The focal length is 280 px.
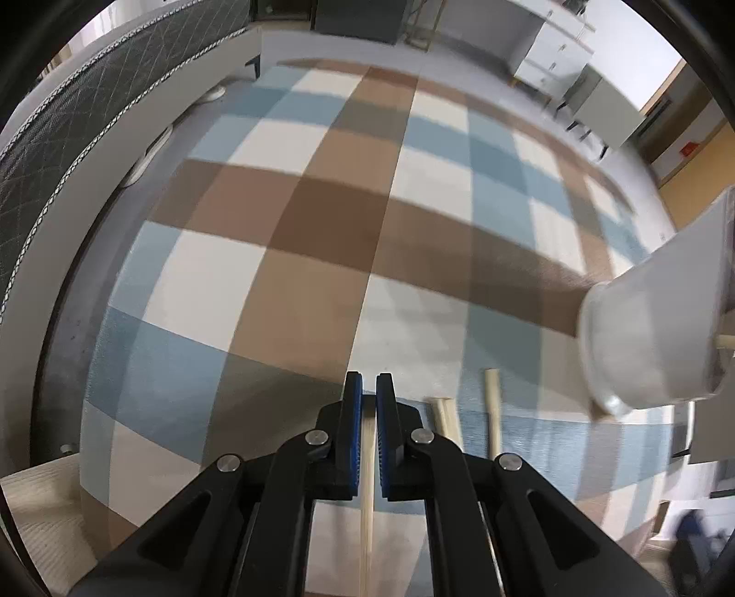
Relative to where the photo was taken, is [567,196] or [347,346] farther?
[567,196]

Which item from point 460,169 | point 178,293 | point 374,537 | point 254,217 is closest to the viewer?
point 374,537

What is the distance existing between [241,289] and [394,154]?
6.24 inches

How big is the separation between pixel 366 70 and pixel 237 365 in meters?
0.355

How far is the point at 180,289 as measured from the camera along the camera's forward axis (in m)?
0.144

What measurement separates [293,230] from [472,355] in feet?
0.437

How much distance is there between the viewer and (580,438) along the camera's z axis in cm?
15.6

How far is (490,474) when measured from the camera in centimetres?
6.4

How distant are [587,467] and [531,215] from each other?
0.223 meters

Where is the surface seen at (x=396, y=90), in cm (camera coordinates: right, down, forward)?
(3.4, -25.1, 24.6)

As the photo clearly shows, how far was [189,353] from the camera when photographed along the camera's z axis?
0.440ft

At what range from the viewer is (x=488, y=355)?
6.41 inches

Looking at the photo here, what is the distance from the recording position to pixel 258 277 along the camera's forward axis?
0.507 feet

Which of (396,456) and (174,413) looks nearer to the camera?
(396,456)

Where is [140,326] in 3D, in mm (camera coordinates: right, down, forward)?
(-137, 8, 132)

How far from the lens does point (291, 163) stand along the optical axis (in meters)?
0.185

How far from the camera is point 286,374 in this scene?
14.1 cm

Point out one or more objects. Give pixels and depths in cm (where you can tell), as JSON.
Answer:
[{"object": "holder", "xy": [643, 331]}, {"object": "checked cloth", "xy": [322, 230], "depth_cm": 17.0}]
